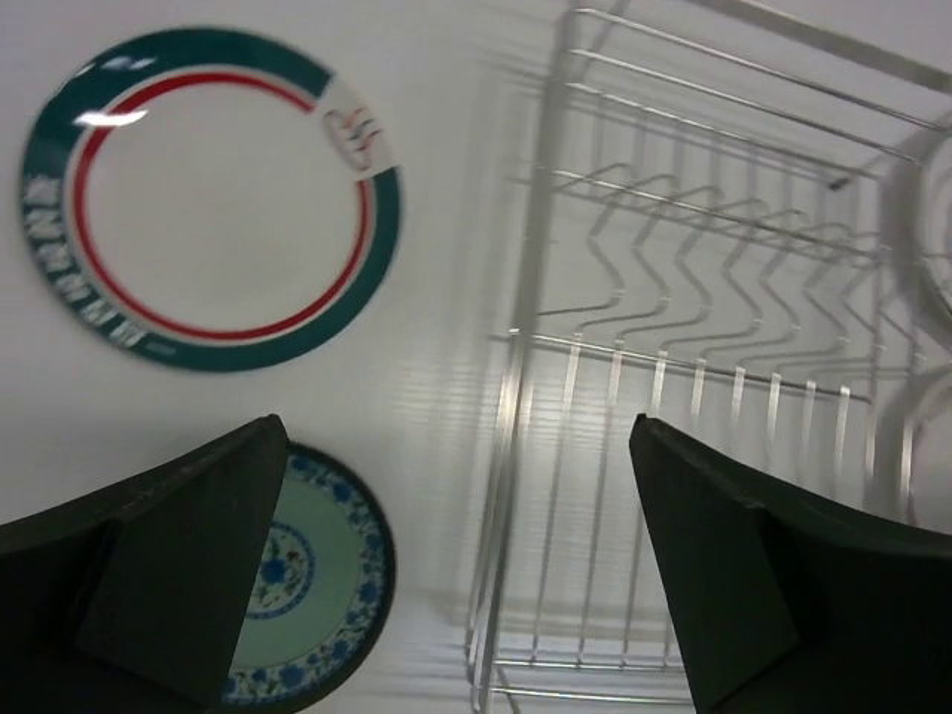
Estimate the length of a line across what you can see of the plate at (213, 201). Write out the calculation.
Actual span: about 19.7 cm
Edges: (169, 365), (251, 34)
Span in the image = sqrt((251 - 169)^2 + (365 - 34)^2) = 341 px
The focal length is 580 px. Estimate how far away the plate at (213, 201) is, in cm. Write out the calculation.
Depth = focal length * actual span / span in the image = 580 * 19.7 / 341 = 33.5 cm
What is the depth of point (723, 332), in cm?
41.8
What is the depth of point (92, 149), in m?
0.317
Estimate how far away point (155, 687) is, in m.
0.089
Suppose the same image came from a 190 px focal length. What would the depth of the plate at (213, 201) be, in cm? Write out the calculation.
Depth = focal length * actual span / span in the image = 190 * 19.7 / 341 = 11.0 cm
